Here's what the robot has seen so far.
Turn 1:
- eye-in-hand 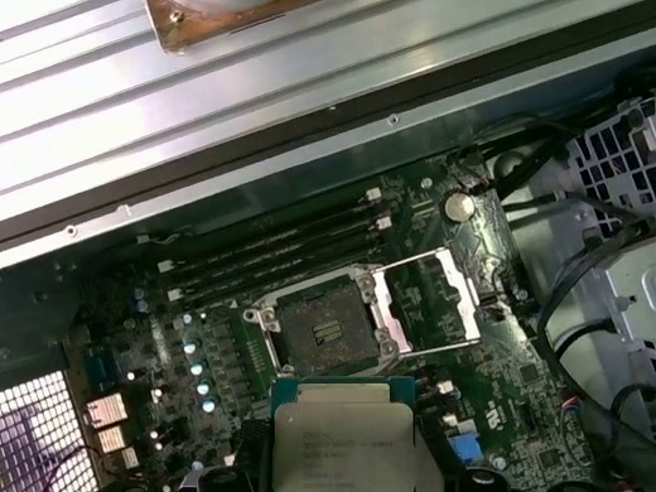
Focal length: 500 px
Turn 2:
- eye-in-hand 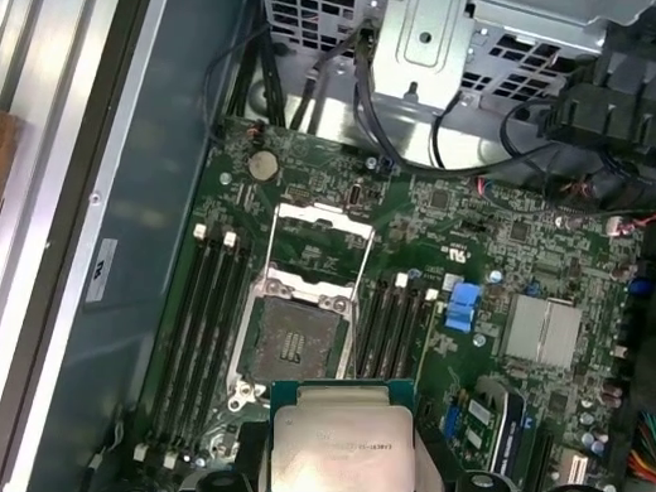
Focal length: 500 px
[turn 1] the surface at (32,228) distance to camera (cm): 19.7
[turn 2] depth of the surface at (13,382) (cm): 18.5
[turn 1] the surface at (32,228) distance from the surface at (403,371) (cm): 24.2
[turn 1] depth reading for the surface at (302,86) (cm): 37.2
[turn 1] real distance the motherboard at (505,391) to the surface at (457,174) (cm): 15.2
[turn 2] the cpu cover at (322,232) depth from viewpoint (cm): 34.2
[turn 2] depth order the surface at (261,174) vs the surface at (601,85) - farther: surface at (261,174)
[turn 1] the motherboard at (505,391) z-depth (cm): 34.4
